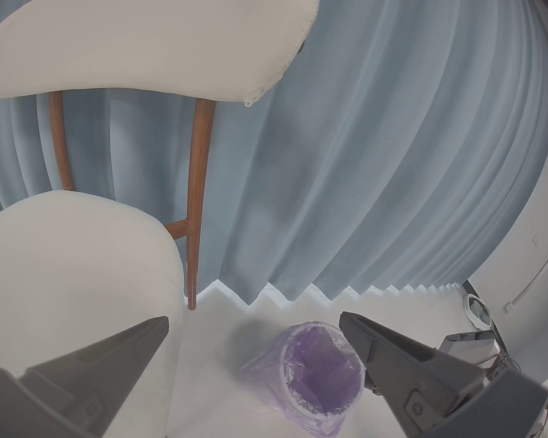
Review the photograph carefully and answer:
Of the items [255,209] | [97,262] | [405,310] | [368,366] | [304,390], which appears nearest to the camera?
[368,366]

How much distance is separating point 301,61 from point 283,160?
194 mm

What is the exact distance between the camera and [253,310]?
630mm

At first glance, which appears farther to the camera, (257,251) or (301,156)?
(257,251)

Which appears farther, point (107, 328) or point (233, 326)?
point (233, 326)

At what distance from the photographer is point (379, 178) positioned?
396mm

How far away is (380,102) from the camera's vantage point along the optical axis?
341mm

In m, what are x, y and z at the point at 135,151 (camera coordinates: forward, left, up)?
(0.297, 0.276, 0.142)

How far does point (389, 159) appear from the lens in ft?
1.225

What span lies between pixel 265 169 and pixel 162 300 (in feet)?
1.057

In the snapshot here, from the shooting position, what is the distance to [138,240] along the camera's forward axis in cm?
20.2

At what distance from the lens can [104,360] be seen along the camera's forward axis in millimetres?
36

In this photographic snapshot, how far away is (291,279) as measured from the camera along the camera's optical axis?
0.640 meters

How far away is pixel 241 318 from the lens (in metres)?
0.587

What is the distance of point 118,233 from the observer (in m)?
0.195

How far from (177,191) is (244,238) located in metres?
0.222

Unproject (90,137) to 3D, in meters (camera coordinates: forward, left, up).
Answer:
(0.270, 0.402, 0.191)

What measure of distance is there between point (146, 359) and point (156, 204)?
44.9 centimetres

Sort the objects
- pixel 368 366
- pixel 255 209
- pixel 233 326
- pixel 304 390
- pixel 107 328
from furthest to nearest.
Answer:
1. pixel 233 326
2. pixel 255 209
3. pixel 304 390
4. pixel 107 328
5. pixel 368 366

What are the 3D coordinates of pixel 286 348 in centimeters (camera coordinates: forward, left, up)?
(34.2, -3.4, -27.4)

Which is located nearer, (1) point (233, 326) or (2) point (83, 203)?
(2) point (83, 203)

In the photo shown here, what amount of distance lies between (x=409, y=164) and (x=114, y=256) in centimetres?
69.0

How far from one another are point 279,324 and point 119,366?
0.670m
